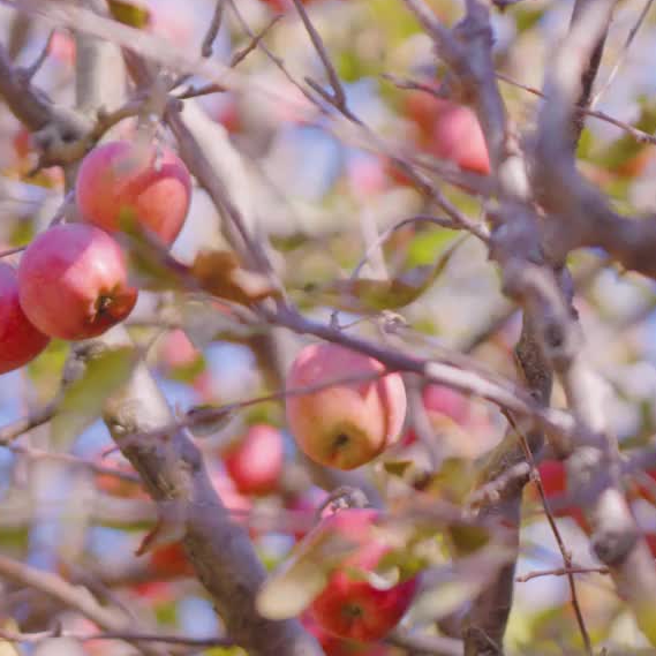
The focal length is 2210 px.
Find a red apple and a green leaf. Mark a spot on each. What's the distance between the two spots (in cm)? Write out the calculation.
Red apple: at (353, 589), depth ≈ 131.3 cm
Green leaf: at (301, 575), depth ≈ 105.6 cm
Offset in the image plane ≈ 7.5 cm
Depth offset = 131.3 - 105.6 = 25.7 cm
Straight-line distance = √(offset in the image plane² + depth offset²) = √(7.5² + 25.7²) = 26.8 cm
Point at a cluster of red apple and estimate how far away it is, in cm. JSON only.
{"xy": [70, 262], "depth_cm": 121.2}
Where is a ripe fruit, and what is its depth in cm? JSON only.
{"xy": [344, 407], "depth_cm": 125.5}
